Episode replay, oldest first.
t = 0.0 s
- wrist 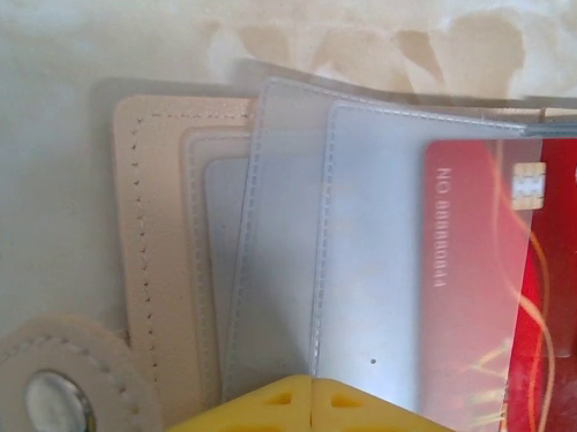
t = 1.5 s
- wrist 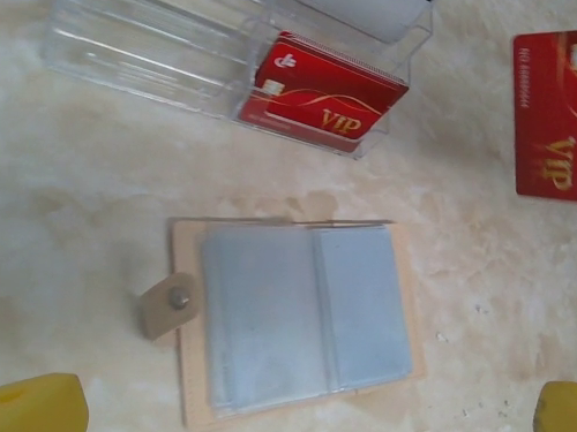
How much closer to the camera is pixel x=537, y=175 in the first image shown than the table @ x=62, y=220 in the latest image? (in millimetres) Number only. 110
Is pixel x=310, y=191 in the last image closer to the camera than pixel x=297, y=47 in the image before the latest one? no
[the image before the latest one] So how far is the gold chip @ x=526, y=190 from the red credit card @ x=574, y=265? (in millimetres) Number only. 26
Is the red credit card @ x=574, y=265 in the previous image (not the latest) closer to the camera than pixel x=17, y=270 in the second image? yes
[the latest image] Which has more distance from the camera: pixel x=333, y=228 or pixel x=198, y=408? pixel x=333, y=228
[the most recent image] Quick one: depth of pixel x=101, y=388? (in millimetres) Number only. 200
